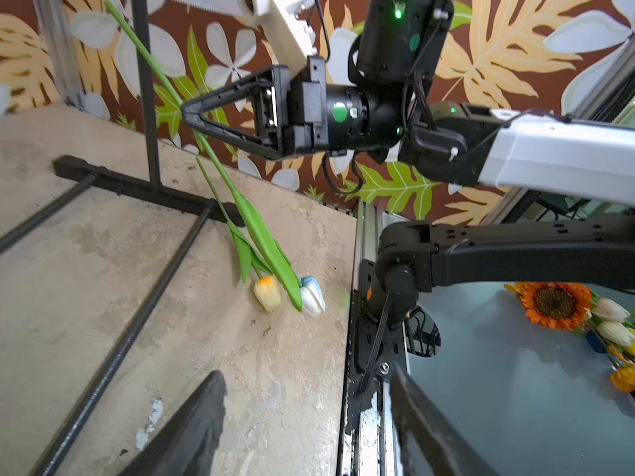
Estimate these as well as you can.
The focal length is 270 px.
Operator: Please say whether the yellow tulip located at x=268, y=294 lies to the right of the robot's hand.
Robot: No
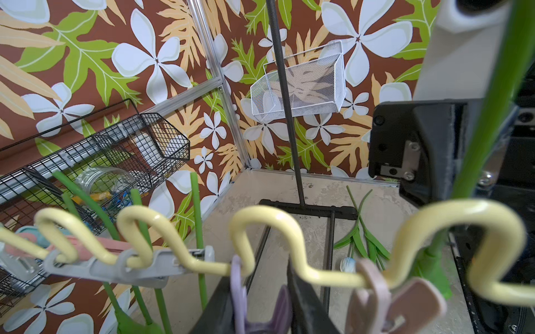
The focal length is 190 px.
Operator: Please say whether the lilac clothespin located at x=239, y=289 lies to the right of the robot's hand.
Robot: No
